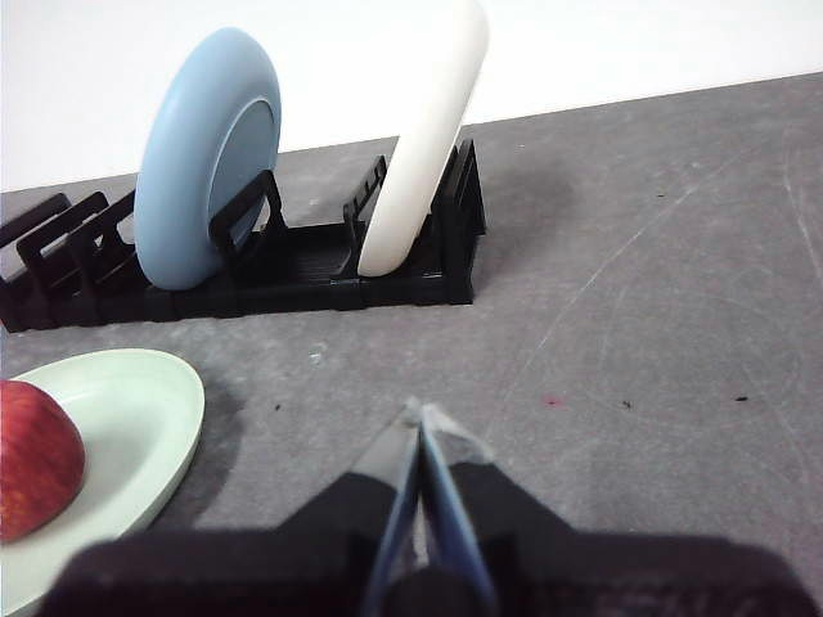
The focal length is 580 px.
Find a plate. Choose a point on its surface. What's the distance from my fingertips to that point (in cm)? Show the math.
Where the fingertips would meet: pixel (421, 418), depth ~ 13.4 cm
Plate: pixel (215, 131), depth ~ 36.2 cm
Forward = object depth - fingertip depth = 36.2 - 13.4 = 22.8 cm
Right of the fingertips ~ -12.8 cm
Down from the fingertips ~ -13.5 cm
Straight-line distance = sqrt(forward**2 + right**2 + down**2) = sqrt(22.8**2 + (-12.8)**2 + (-13.5)**2) = 29.4 cm
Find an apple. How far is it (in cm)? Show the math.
Pixel: (41, 444)
Opposite edges: (42, 391), (42, 525)
Size in the image = 525 - 391 = 134 px
True size ~ 6.5 cm
Distance = focal length * true size / size in the image = 580 * 6.5 / 134 = 28.1 cm
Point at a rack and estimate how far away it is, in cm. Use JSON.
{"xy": [98, 264], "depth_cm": 46.9}
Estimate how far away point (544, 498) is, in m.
0.255
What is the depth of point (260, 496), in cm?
28.9
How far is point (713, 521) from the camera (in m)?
0.231
